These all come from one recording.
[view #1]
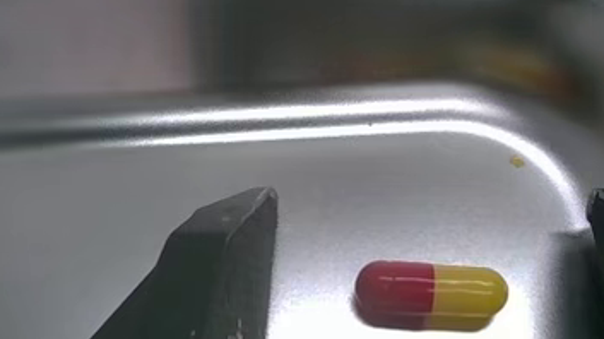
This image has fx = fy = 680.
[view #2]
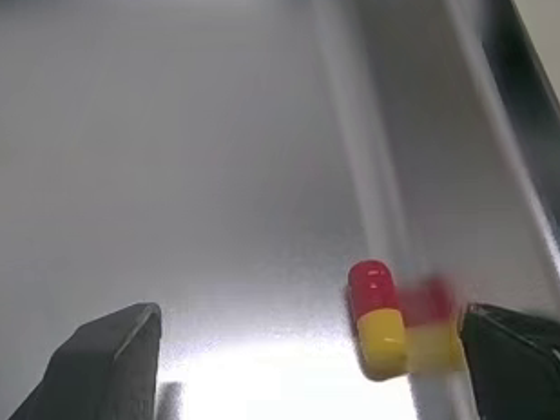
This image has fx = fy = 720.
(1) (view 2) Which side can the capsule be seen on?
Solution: Right.
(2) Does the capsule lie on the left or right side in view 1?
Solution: Right.
